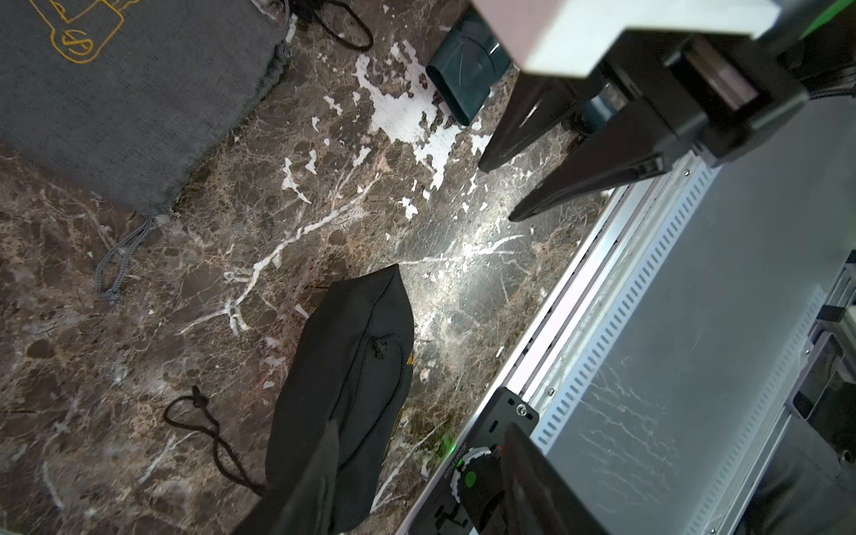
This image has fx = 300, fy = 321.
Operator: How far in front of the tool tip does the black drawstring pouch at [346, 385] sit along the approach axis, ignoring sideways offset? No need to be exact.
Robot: 10cm.
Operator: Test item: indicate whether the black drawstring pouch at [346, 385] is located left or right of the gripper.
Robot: Left.
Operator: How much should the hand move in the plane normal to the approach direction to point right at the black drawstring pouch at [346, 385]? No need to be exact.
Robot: 5cm to the left / 9cm down.
